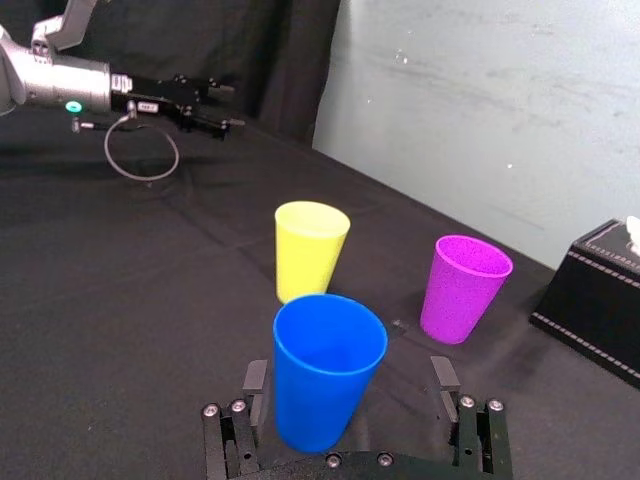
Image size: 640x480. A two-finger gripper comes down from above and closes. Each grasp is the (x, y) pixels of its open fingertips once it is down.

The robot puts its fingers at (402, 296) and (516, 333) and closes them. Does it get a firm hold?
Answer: No

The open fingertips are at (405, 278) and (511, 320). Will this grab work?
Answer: Yes

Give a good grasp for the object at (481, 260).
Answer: [[416, 264], [511, 303]]

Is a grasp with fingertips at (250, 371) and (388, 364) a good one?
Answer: Yes

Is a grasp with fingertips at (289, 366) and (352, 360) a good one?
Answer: No

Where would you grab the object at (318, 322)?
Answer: [[251, 348], [392, 384]]

